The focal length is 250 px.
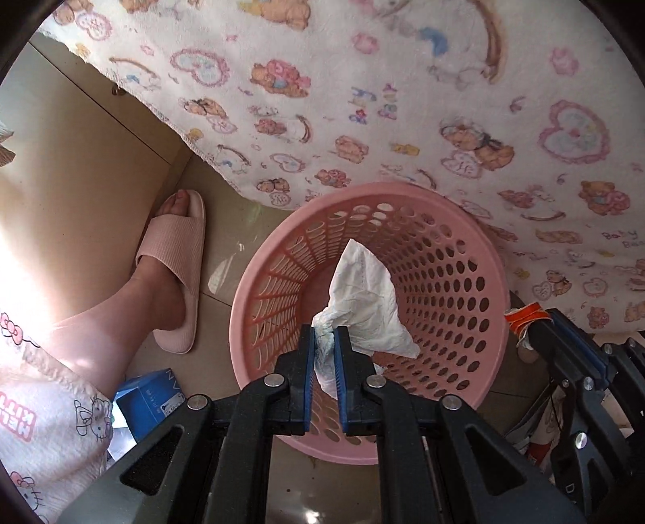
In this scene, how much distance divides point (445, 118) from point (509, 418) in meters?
0.586

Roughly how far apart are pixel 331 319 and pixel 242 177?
0.187 m

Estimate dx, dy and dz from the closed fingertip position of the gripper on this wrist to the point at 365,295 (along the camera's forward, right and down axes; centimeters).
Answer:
(0.2, 2.4, -2.0)

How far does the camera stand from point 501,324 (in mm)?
181

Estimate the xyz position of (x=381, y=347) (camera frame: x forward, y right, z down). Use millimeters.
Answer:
(128, 33, 43)

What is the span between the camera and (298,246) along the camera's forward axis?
0.215 m

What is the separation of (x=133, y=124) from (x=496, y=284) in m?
0.448

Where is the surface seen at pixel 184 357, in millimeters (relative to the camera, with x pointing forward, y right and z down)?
(380, -248, 160)

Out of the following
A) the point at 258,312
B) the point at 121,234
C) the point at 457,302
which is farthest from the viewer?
the point at 121,234

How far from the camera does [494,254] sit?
0.593ft

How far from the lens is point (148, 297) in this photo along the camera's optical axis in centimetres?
27.6

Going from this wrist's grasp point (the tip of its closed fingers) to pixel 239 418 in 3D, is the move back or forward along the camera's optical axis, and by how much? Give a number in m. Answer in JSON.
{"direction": "back", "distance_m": 0.071}

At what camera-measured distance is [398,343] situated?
127 mm

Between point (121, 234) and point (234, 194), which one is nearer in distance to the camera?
point (121, 234)

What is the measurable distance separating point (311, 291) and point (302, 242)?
0.181 meters

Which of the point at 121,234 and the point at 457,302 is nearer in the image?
the point at 457,302

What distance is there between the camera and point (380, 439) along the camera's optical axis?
59 millimetres

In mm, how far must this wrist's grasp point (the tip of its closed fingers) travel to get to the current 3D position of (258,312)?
89

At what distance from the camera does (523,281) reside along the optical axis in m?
0.212

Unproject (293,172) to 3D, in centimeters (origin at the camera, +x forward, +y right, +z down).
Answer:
(22.7, -2.6, -9.3)

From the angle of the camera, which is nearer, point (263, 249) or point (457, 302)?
point (263, 249)

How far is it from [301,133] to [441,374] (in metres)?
0.278

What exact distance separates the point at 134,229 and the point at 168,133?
0.522 ft

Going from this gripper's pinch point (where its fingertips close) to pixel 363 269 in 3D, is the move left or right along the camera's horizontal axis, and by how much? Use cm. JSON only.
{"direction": "right", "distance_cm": 2.3}

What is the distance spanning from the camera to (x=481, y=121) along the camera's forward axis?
0.070 meters

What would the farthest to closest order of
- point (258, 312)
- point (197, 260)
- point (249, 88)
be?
point (197, 260) > point (258, 312) > point (249, 88)

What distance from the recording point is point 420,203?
0.614 feet
